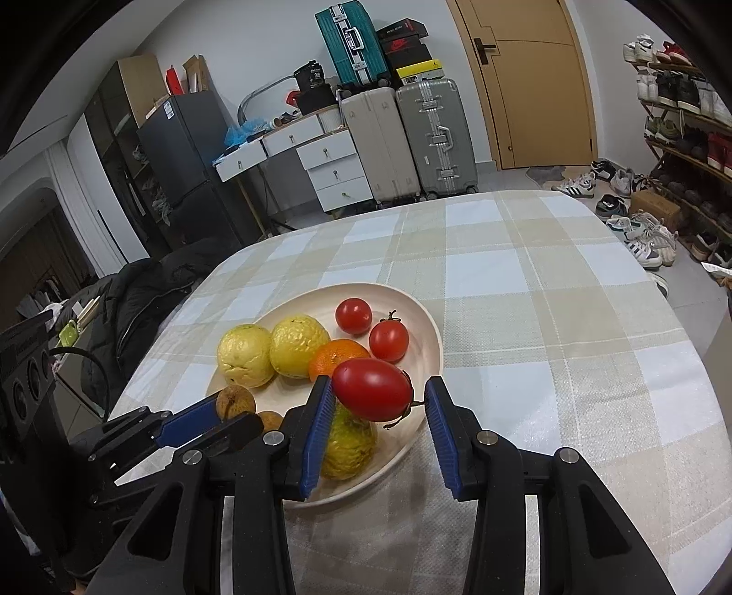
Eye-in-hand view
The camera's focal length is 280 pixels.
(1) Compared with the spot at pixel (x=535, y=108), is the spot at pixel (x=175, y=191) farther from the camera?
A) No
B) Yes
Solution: B
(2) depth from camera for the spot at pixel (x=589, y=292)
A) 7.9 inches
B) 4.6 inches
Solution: A
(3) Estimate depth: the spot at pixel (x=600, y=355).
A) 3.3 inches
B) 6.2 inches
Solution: B
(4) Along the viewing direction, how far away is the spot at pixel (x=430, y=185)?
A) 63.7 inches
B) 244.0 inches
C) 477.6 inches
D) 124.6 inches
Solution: A
